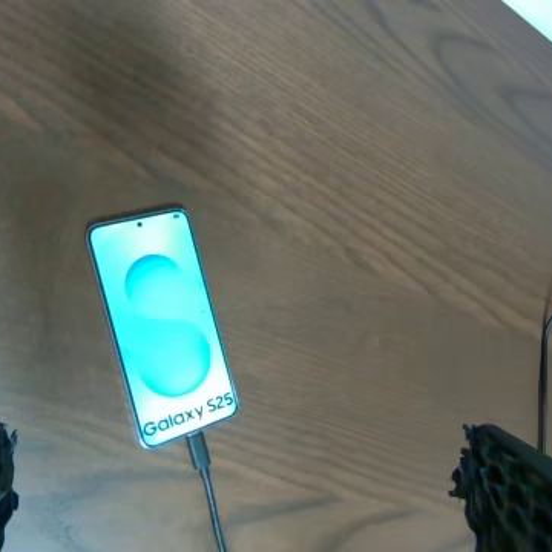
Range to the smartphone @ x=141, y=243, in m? 0.322 metres
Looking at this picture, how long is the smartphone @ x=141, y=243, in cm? 14.6 centimetres
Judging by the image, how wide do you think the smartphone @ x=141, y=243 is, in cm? 6.7 centimetres
